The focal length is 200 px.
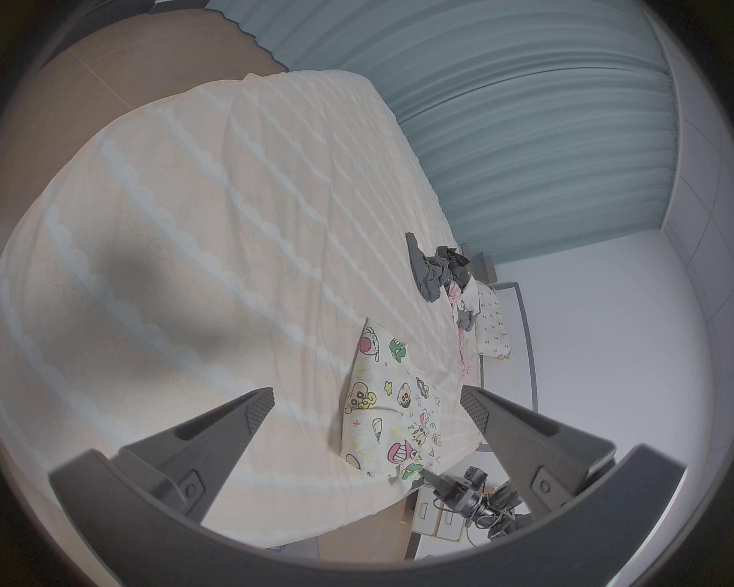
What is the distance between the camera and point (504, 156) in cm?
103.0

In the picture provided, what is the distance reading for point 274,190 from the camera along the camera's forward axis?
21.8 cm

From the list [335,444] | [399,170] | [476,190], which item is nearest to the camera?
[335,444]

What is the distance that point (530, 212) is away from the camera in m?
1.316

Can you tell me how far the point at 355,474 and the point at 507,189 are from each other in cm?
185.2

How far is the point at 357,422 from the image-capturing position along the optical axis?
223 mm

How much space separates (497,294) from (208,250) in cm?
212.3

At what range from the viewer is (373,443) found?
216 millimetres

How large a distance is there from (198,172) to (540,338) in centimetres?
205.1

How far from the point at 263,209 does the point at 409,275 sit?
39.3cm

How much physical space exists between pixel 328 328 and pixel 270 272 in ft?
0.338

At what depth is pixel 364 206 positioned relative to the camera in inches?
15.34

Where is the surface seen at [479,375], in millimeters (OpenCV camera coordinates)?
(897, 643, 1360)

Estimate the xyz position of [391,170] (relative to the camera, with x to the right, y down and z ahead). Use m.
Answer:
(0.084, -0.399, 0.575)

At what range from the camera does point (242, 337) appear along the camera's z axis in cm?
16.3

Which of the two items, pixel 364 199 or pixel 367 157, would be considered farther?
pixel 367 157

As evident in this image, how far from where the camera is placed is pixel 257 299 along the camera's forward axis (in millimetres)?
184

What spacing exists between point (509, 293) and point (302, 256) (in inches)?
80.12

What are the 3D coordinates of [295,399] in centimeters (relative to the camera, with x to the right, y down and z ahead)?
(-7.6, 11.4, 19.1)

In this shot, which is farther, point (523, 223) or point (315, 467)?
point (523, 223)

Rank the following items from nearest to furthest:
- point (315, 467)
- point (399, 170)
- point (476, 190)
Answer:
point (315, 467) < point (399, 170) < point (476, 190)

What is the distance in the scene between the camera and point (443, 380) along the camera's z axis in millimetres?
603

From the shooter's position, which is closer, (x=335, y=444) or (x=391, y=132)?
(x=335, y=444)
